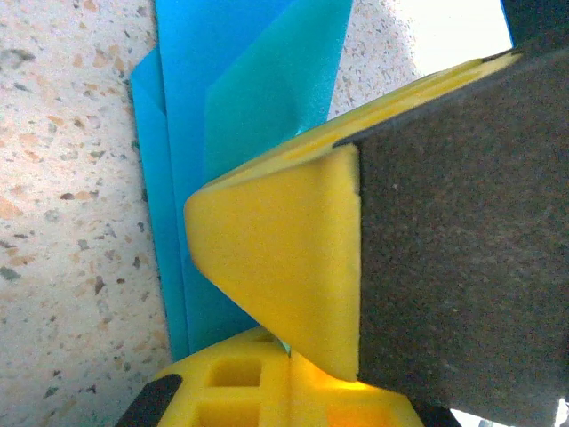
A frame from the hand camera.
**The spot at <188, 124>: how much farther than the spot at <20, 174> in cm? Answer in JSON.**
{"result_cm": 2.4}

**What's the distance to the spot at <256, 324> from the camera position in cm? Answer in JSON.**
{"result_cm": 9.4}

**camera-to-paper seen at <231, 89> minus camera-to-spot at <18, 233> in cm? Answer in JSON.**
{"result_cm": 3.6}

